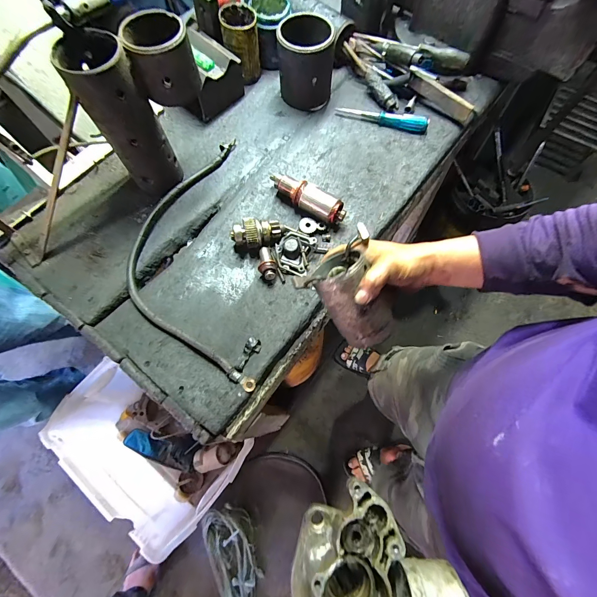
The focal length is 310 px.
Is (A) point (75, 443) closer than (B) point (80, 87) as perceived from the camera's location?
No

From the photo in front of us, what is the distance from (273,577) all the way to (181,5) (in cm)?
240.7

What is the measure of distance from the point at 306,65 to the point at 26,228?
24.04 inches

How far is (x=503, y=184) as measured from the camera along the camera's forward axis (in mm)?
1198

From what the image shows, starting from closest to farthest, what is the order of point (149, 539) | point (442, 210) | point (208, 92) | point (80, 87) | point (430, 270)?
point (430, 270)
point (80, 87)
point (208, 92)
point (149, 539)
point (442, 210)

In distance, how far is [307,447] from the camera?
1223 millimetres

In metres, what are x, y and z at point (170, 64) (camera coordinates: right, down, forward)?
(-0.179, -0.330, 0.445)

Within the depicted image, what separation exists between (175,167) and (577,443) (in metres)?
0.667

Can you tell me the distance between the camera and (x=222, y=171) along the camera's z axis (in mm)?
631

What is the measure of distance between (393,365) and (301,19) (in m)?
0.731

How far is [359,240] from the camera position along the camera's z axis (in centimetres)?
40.5

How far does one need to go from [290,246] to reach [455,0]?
630 millimetres

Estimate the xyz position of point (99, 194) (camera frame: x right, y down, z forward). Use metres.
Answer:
(-0.387, -0.203, 0.618)

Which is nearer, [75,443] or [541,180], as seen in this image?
[75,443]

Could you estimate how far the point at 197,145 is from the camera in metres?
0.654

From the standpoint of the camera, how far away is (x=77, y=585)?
3.595 feet

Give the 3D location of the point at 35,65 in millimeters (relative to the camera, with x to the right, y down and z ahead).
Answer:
(-497, -442, 606)

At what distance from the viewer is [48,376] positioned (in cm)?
111.2

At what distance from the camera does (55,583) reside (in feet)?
3.566

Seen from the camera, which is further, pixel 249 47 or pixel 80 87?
pixel 249 47

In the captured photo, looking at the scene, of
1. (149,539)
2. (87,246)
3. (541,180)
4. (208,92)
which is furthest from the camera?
(541,180)

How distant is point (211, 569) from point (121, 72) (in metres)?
1.386

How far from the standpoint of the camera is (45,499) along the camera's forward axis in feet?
3.753
